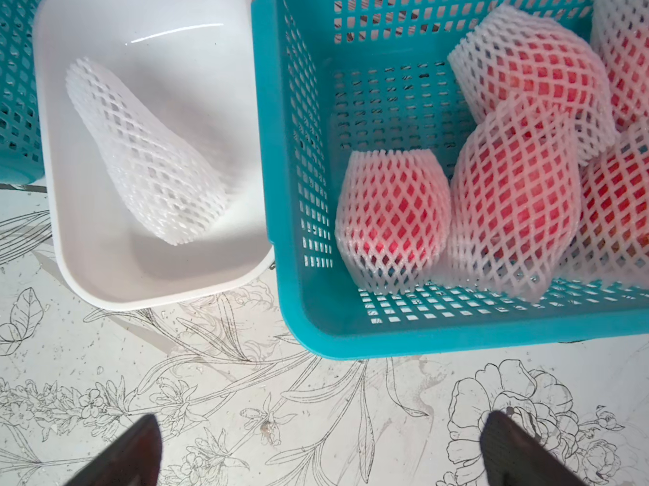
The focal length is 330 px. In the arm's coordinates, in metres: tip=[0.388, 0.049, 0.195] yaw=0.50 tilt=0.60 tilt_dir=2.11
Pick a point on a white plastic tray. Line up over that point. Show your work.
White plastic tray: pixel (159, 20)
Spot straight below the gripper: (328, 344)
Gap right in the image: about -0.151 m
Gap up in the image: about 0.260 m
Image right, in the arm's axes = (cos(yaw), sin(yaw)) = (cos(0.50), sin(0.50)) = (0.878, 0.479)
Image up, in the arm's axes = (-sin(yaw), cos(yaw)) = (-0.479, 0.878)
Move = gap right * image right + gap up * image up = -0.151 * (0.878, 0.479) + 0.260 * (-0.479, 0.878) = (-0.257, 0.156) m
Target = tip + move = (0.388, 0.049) + (-0.257, 0.156) = (0.131, 0.205) m
Distance to move = sqrt((-0.257)^2 + 0.156^2) = 0.301 m
Lined up before the move (within 0.02 m)? 0.301 >= 0.02, so no
